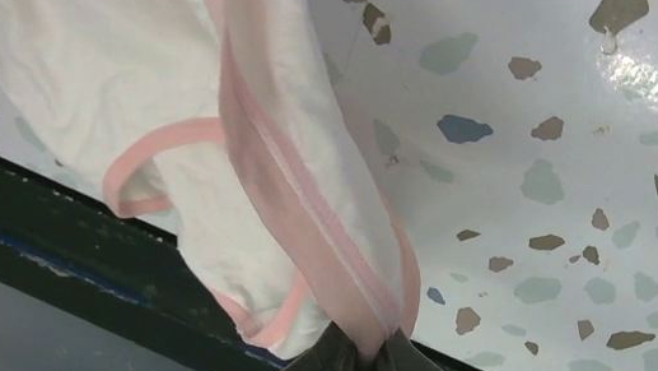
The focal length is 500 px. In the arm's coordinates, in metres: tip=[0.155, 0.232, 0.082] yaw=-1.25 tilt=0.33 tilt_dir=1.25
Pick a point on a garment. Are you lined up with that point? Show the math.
Garment: pixel (159, 61)
Going straight down, the gripper lands at: (415, 185)
Gap right in the image ≈ -0.090 m
Gap up in the image ≈ 0.051 m
Image right, in the arm's axes = (cos(yaw), sin(yaw)) = (cos(-1.25), sin(-1.25)) = (0.315, -0.949)
Image up, in the arm's axes = (-sin(yaw), cos(yaw)) = (0.949, 0.315)
Move = gap right × image right + gap up × image up = -0.090 × (0.315, -0.949) + 0.051 × (0.949, 0.315) = (0.020, 0.101) m
New position = tip + move = (0.155, 0.232) + (0.020, 0.101) = (0.175, 0.333) m
Length of the move = √(0.020² + 0.101²) = 0.103 m
Lined up (within 0.02 m)? 0.103 ≥ 0.02, so no
